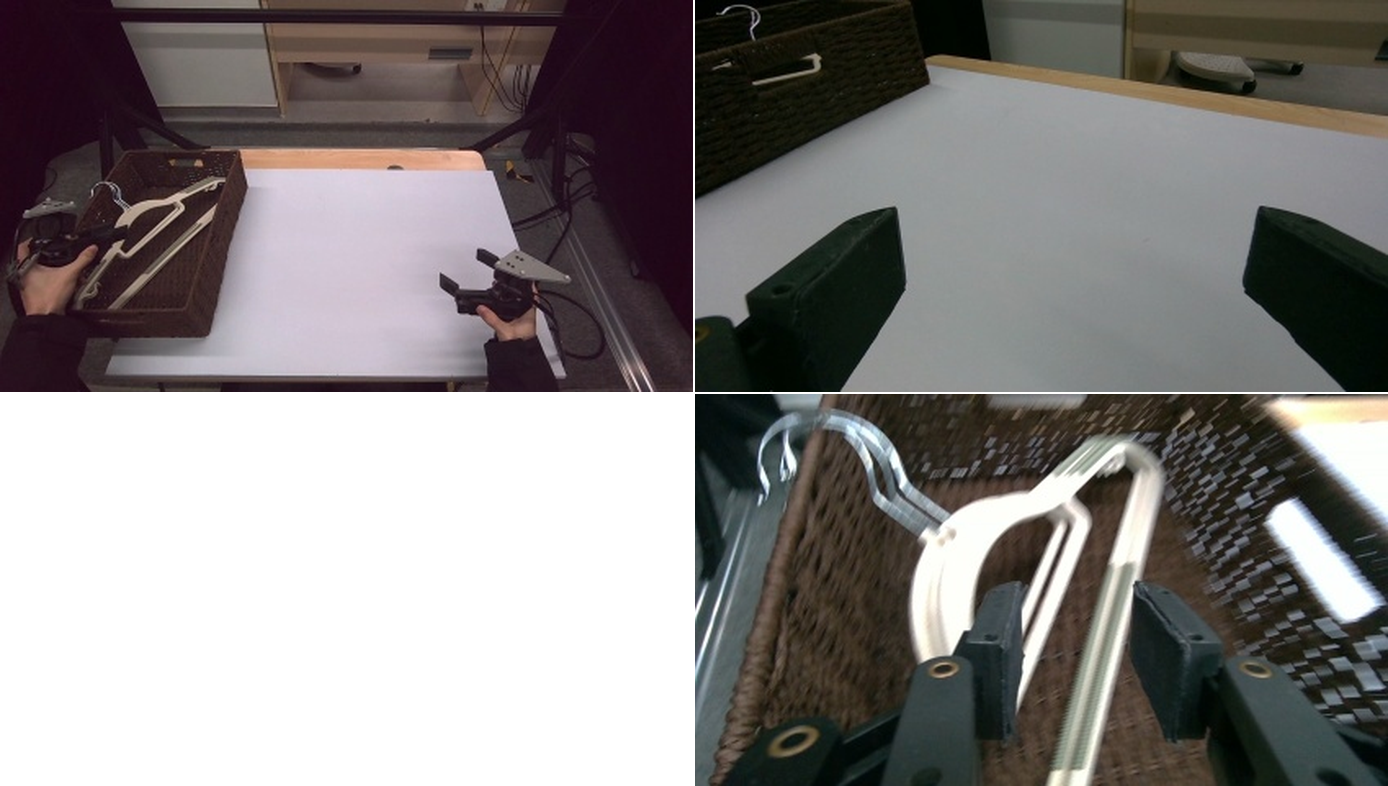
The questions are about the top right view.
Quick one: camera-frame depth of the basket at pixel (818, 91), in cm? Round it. 43 centimeters.
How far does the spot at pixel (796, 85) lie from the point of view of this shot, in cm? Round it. 41 centimeters.
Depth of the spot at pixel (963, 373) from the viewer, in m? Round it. 0.20 meters.
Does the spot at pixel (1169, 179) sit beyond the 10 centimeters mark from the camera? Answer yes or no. Yes.
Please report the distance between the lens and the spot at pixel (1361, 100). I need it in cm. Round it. 153 centimeters.
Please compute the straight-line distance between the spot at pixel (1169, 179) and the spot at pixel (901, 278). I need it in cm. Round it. 27 centimeters.
